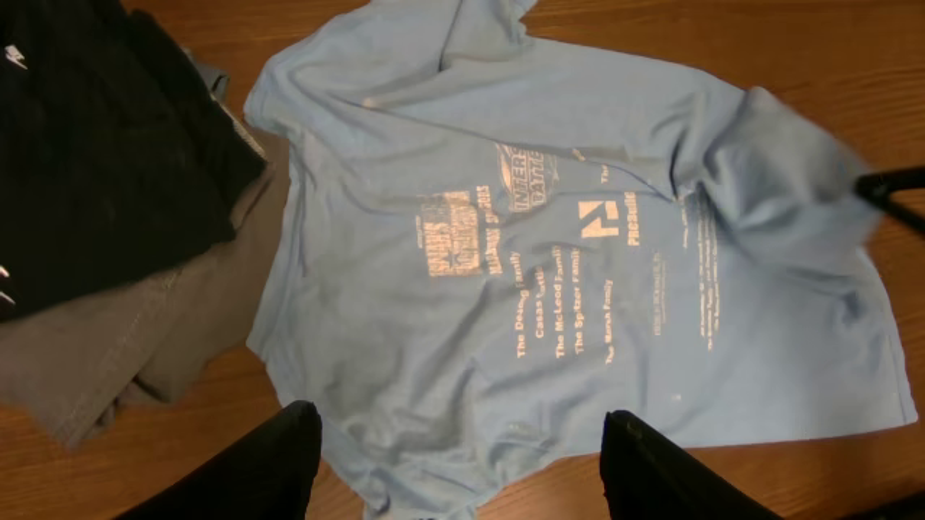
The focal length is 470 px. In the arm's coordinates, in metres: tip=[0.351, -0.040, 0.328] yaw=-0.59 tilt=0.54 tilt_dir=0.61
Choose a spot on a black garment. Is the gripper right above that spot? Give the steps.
Black garment: at (130, 166)
Where the gripper would land: (384, 315)
Error right in the picture ≈ -0.151 m
Error up in the picture ≈ 0.094 m
Picture right, in the arm's axes = (cos(yaw), sin(yaw)) = (cos(-0.59), sin(-0.59)) = (0.831, -0.556)
Picture up, in the arm's axes = (-sin(yaw), cos(yaw)) = (0.556, 0.831)
Move = error right × picture right + error up × picture up = -0.151 × (0.831, -0.556) + 0.094 × (0.556, 0.831) = (-0.073, 0.162) m
New position = tip + move = (0.351, -0.040) + (-0.073, 0.162) = (0.278, 0.122) m
Distance to move = √((-0.073)² + 0.162²) = 0.178 m
Lined up (within 0.02 m)? 0.178 ≥ 0.02, so no
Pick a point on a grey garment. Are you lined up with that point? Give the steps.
Grey garment: at (575, 224)
Where the gripper would land: (384, 315)
Error right in the picture ≈ 0.185 m
Error up in the picture ≈ 0.088 m
Picture right, in the arm's axes = (cos(yaw), sin(yaw)) = (cos(-0.59), sin(-0.59)) = (0.831, -0.556)
Picture up, in the arm's axes = (-sin(yaw), cos(yaw)) = (0.556, 0.831)
Move = error right × picture right + error up × picture up = 0.185 × (0.831, -0.556) + 0.088 × (0.556, 0.831) = (0.203, -0.030) m
New position = tip + move = (0.351, -0.040) + (0.203, -0.030) = (0.554, -0.070) m
Distance to move = √(0.203² + (-0.030)²) = 0.205 m
Lined up (within 0.02 m)? 0.205 ≥ 0.02, so no
